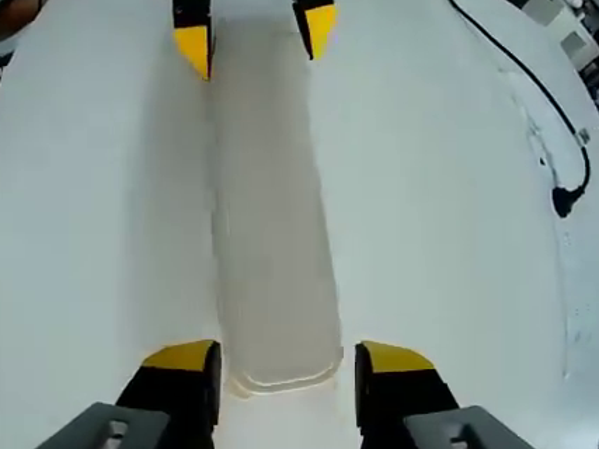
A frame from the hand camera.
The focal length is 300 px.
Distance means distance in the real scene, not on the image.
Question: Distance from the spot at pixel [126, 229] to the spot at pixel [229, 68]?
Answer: Around 13.5 cm.

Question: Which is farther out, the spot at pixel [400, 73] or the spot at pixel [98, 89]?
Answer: The spot at pixel [400, 73] is further away.

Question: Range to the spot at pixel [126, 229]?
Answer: The spot at pixel [126, 229] sits about 15.1 cm away.

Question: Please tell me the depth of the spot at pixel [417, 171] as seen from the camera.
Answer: Roughly 20.5 cm from the viewpoint.

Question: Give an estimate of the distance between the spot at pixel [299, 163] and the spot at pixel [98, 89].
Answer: Roughly 16.3 cm.

